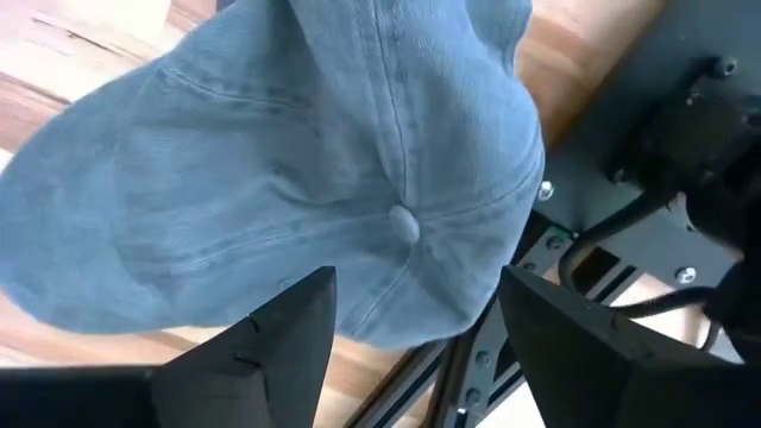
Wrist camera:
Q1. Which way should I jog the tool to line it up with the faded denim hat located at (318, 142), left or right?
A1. It's left for the faded denim hat located at (318, 142).

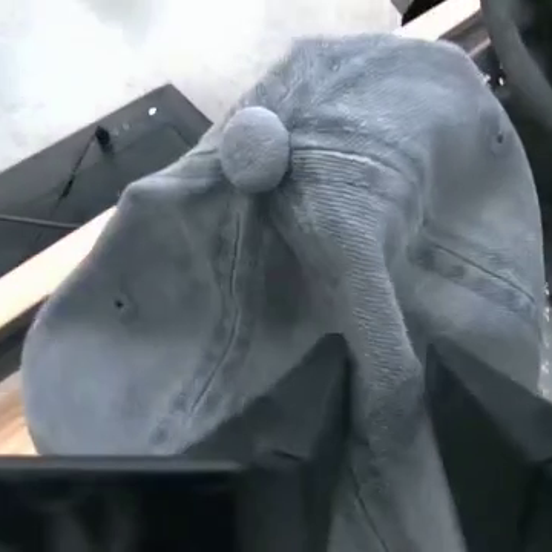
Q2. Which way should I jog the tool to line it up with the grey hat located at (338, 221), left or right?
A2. It's left for the grey hat located at (338, 221).

